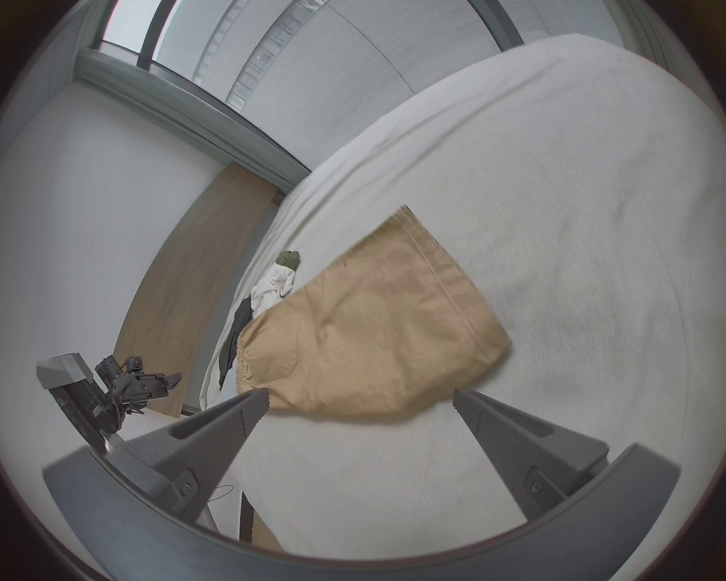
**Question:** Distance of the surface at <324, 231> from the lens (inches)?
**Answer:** Roughly 19.4 in from the viewpoint.

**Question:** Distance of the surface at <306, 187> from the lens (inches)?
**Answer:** Roughly 38.2 in from the viewpoint.

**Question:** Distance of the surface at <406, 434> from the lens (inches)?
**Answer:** Roughly 6.2 in from the viewpoint.

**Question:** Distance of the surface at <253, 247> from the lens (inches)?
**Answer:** Roughly 43.7 in from the viewpoint.

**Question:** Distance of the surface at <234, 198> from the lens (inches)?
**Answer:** Roughly 40.7 in from the viewpoint.

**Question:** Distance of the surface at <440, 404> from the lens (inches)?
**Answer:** Roughly 5.9 in from the viewpoint.

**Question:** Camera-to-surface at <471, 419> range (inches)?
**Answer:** Maybe 2.9 in.

